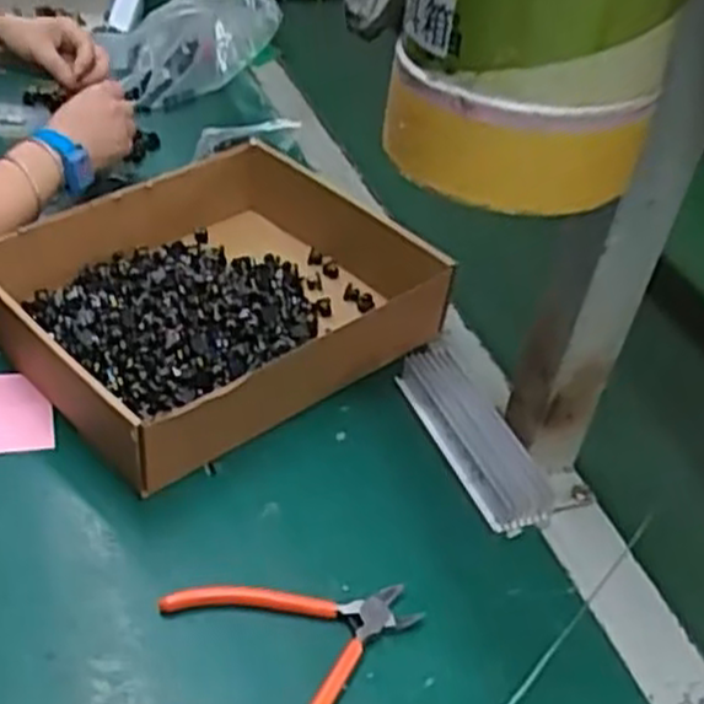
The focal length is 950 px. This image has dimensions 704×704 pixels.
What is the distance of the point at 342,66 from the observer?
1.255 m

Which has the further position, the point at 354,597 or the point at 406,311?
the point at 406,311

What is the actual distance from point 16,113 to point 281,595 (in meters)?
0.669

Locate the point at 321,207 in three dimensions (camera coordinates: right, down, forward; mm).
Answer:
(-29, -123, 822)

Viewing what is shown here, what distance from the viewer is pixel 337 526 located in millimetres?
612

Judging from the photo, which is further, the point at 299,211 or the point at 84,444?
the point at 299,211

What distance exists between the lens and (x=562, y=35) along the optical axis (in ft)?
1.407

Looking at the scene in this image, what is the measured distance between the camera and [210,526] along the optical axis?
61.4 cm

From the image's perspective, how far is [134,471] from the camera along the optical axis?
2.019 feet

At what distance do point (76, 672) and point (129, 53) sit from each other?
763 mm

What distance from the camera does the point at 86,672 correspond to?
0.517 meters

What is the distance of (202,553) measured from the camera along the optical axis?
590 mm

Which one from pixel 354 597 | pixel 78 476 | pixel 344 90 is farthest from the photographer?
pixel 344 90

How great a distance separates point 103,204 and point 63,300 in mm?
85

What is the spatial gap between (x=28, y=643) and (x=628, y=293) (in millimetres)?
408

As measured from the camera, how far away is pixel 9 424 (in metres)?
0.650

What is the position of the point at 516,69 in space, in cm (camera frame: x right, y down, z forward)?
(6.9, -12.2, 43.5)

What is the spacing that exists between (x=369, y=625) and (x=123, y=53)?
30.05 inches

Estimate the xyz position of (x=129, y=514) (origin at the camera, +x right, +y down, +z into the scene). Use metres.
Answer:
(-0.148, 0.108, 0.612)

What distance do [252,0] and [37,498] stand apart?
2.562ft

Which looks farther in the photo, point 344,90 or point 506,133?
point 344,90

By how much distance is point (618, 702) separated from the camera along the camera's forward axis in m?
0.541

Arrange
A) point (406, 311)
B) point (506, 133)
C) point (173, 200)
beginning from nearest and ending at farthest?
point (506, 133), point (406, 311), point (173, 200)
